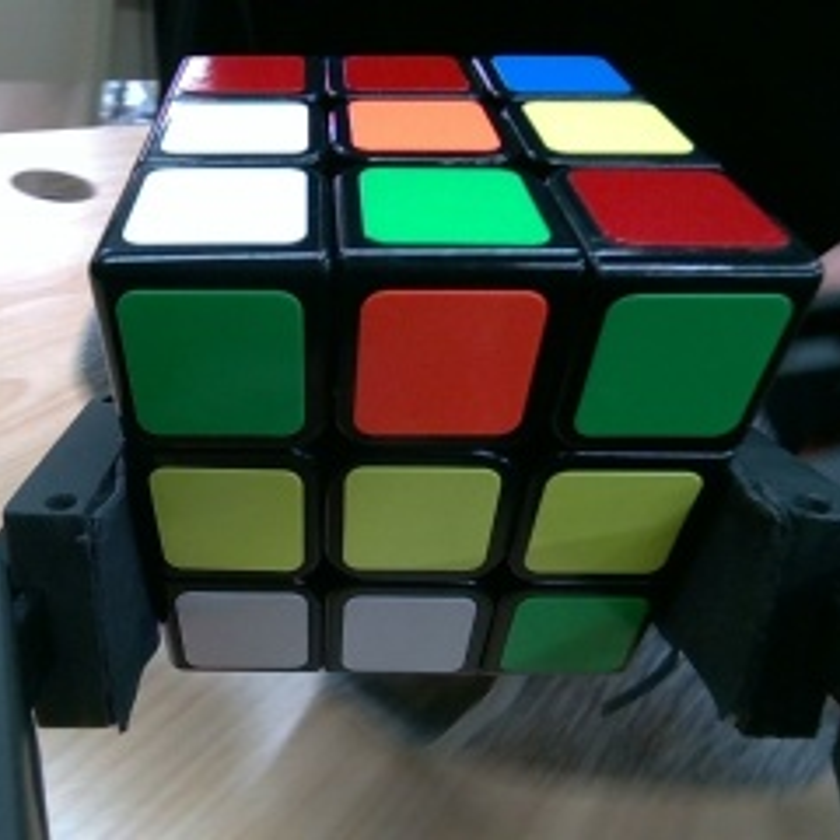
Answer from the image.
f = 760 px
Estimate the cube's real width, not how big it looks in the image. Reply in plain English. Around 6.2 centimetres across.
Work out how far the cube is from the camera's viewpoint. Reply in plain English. The camera is 7.1 centimetres from the cube.
